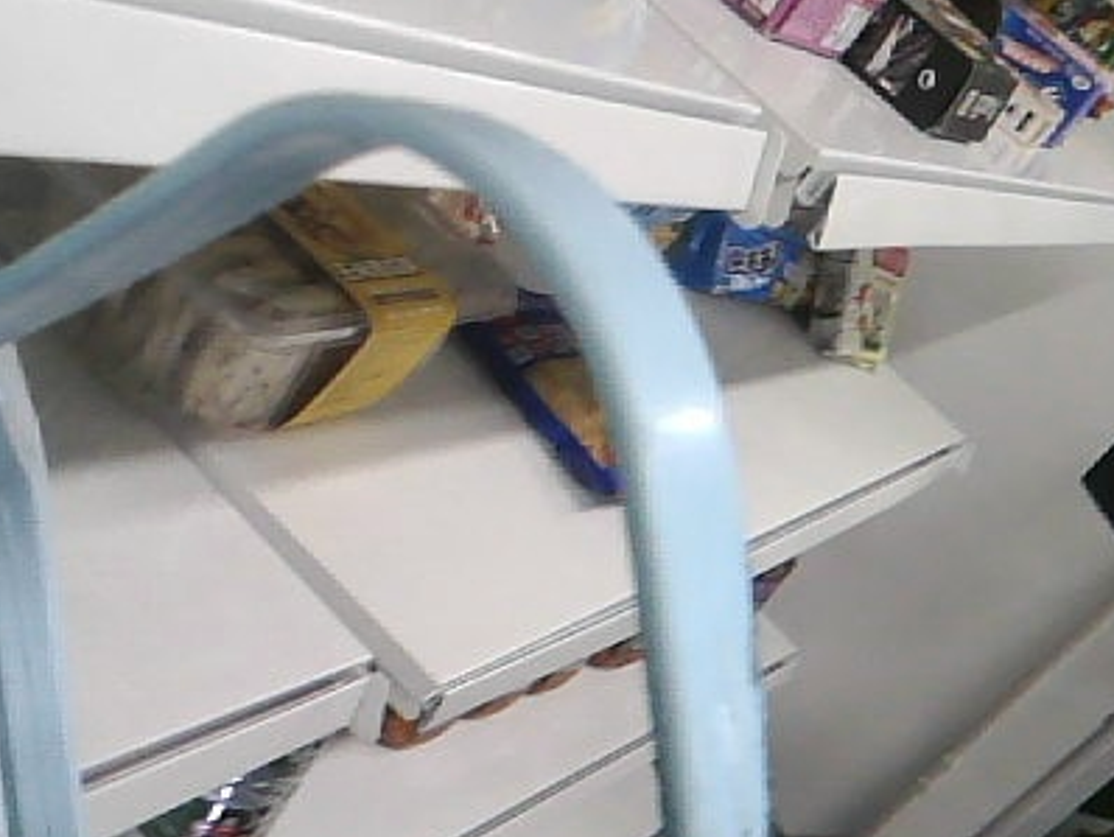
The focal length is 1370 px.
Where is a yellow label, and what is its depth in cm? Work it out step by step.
Position in the image: (410, 309)
Edge pixels: (360, 203), (371, 401)
Apparent size = √((371 − 360)² + (401 − 203)²) = 198 px
Physical size ≈ 10.7 cm
Distance = focal length × physical size ÷ apparent size = 1370 × 10.7 ÷ 198 = 74.0 cm
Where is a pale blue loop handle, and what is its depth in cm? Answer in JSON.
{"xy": [589, 253], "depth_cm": 8.5}
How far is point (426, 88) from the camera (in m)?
0.350
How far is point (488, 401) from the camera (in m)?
0.880
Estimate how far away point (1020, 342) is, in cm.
146.9
